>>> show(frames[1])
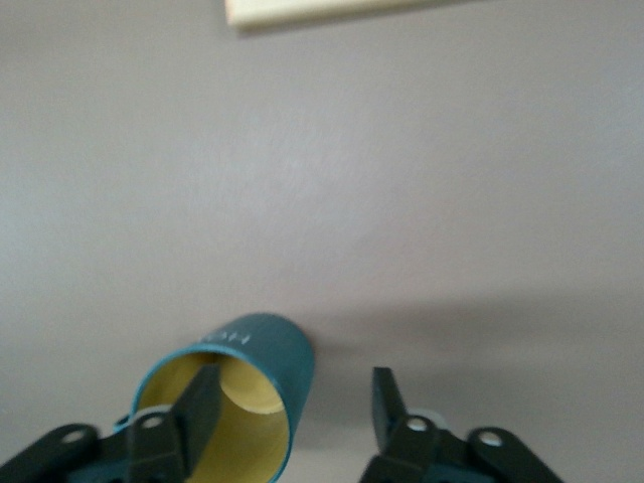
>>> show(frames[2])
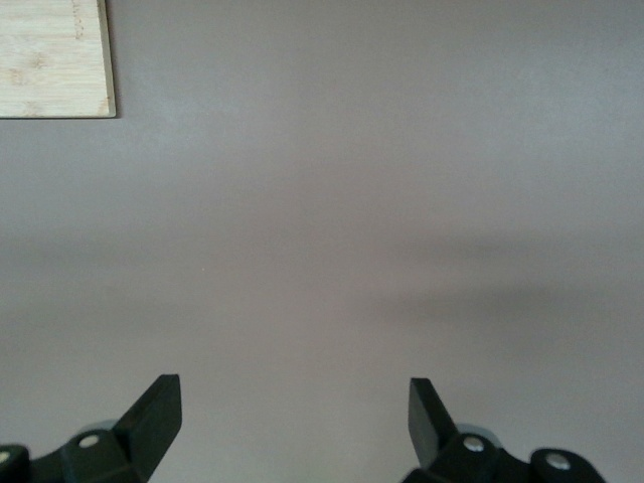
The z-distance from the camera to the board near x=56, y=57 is 48.1 cm.
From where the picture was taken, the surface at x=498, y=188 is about 51.3 cm away.
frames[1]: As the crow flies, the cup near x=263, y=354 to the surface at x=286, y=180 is 12.6 cm.
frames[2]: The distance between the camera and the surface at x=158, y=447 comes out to 13.2 cm.
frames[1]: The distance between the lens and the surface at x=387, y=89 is 27.0 cm.
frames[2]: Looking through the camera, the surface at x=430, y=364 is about 56.7 cm away.
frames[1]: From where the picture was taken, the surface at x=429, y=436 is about 10.8 cm away.
